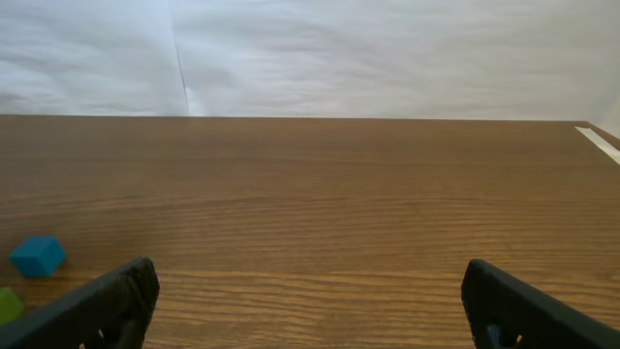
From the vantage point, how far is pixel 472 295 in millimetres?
91

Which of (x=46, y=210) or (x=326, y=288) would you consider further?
(x=46, y=210)

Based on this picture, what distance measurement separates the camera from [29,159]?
1.606ft

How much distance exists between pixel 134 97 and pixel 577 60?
836mm

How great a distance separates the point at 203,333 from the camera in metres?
0.26

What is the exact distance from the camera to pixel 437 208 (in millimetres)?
402

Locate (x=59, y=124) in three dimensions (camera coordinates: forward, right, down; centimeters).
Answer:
(60.0, -47.4, -10.2)

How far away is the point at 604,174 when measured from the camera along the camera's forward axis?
1.555 feet

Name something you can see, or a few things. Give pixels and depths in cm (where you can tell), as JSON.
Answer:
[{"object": "white backdrop", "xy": [388, 58], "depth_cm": 57.1}, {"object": "blue cube", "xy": [40, 256], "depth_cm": 29.4}, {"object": "green cube", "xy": [7, 304]}]

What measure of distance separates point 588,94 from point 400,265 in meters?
0.59

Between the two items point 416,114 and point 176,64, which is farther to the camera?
point 416,114

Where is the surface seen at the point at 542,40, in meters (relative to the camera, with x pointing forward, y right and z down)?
(0.553, 0.410, -0.242)

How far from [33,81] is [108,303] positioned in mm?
739

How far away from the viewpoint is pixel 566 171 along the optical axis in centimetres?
48.3

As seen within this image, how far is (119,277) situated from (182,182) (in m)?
0.38

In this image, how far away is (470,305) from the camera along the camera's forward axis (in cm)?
9.3

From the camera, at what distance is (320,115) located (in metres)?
0.64
